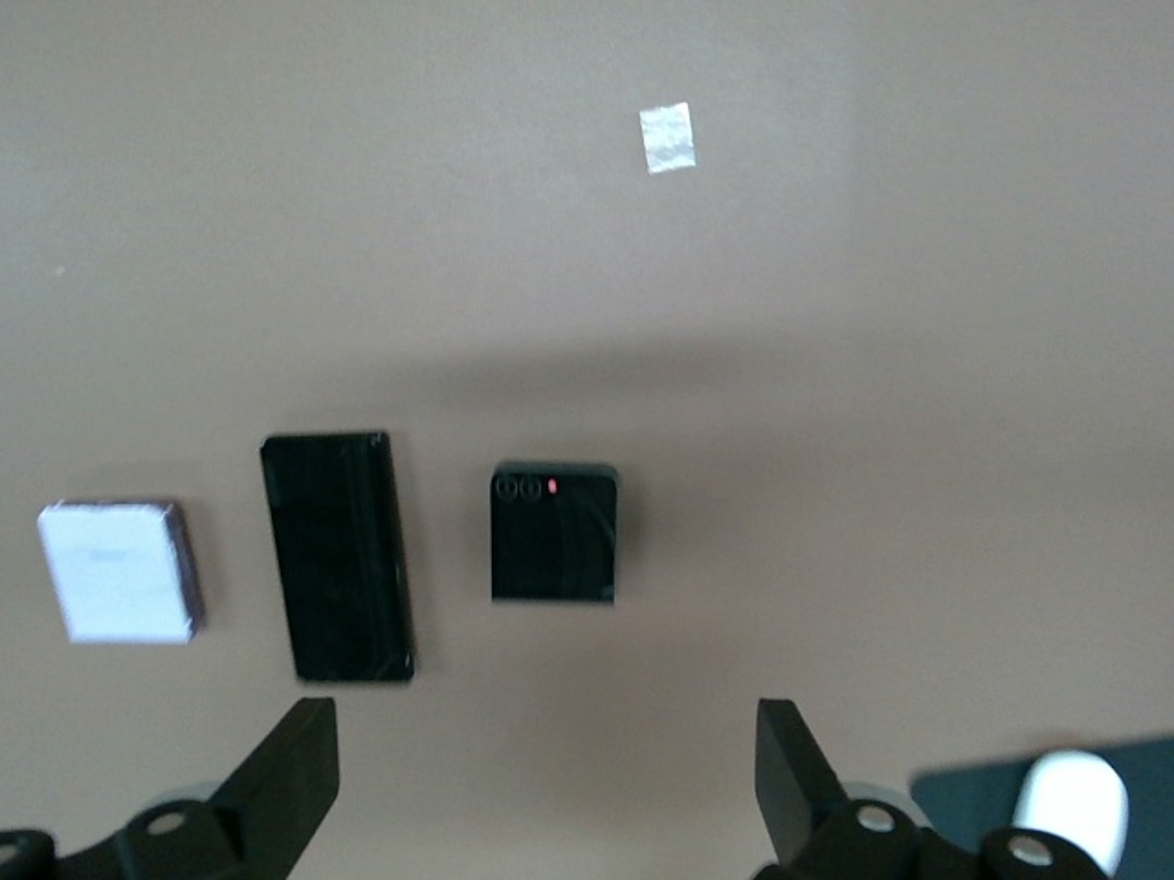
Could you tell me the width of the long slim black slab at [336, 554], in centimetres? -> I'd put it at 7.4 centimetres.
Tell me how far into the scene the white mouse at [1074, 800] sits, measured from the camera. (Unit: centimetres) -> Estimated at 44.6 centimetres.
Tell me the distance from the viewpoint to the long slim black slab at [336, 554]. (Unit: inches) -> The depth is 16.2 inches.
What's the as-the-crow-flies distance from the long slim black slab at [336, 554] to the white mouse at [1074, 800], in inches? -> roughly 19.0 inches
